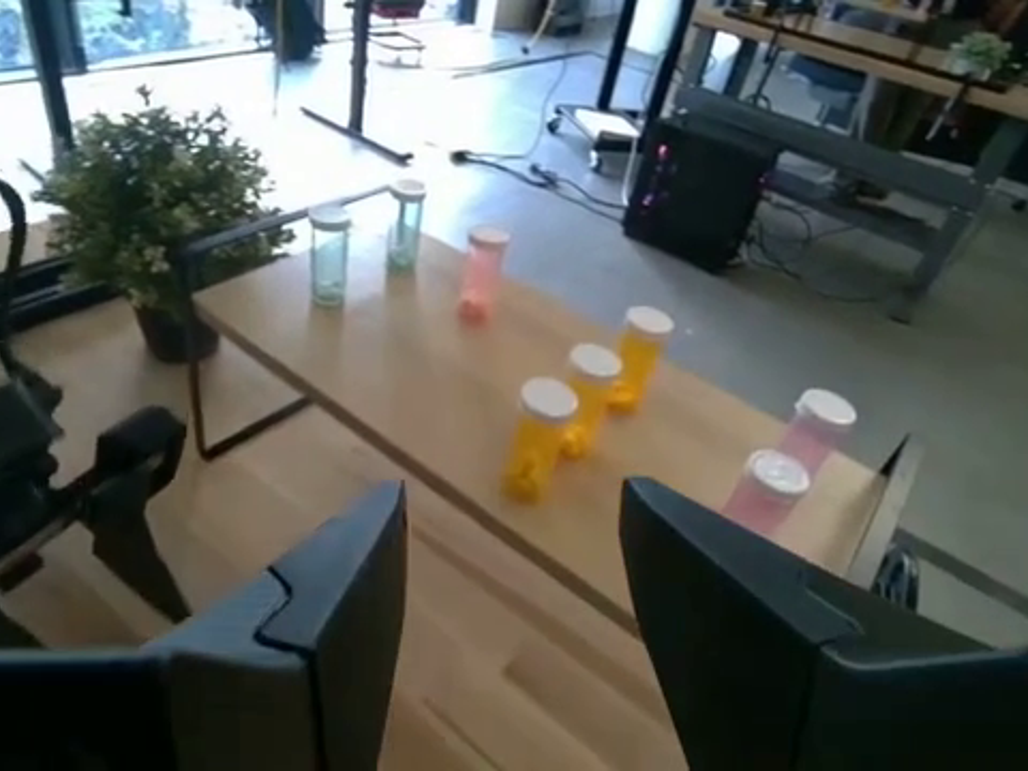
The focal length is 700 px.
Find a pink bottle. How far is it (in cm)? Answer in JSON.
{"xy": [491, 238], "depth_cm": 43.6}
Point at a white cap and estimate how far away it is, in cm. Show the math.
Location: (547, 397)
Edges: (521, 399), (577, 399)
Span in pixels = 577 − 521 = 56 px
Physical span ≈ 2.6 cm
Depth = focal length × physical span / span in pixels = 700 × 2.6 / 56 = 32.5 cm
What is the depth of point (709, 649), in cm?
7.8
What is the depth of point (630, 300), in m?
2.488
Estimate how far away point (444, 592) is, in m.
0.477
